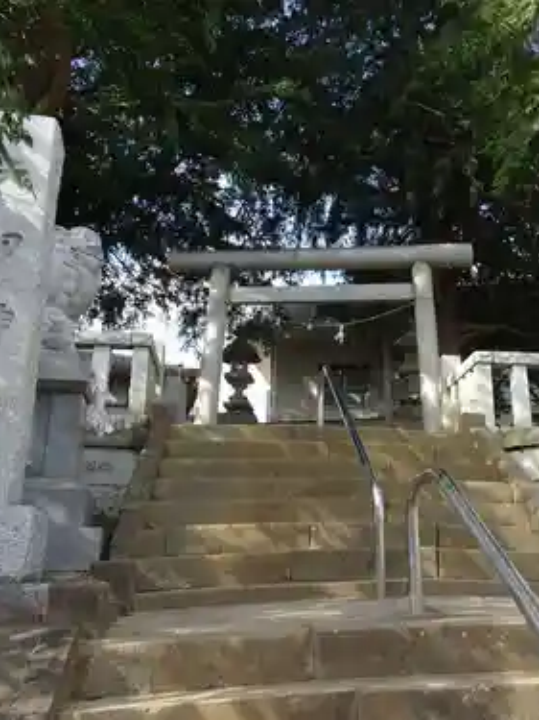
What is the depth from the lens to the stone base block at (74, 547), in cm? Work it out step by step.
Edge pixels: (46, 547), (102, 547)
Physical span across the line of sight ≈ 29.0 cm
Span in the image = 102 − 46 = 56 px
Focal length ≈ 770 px
Distance = focal length × physical span / span in the image = 770 × 29.0 / 56 = 398.8 cm
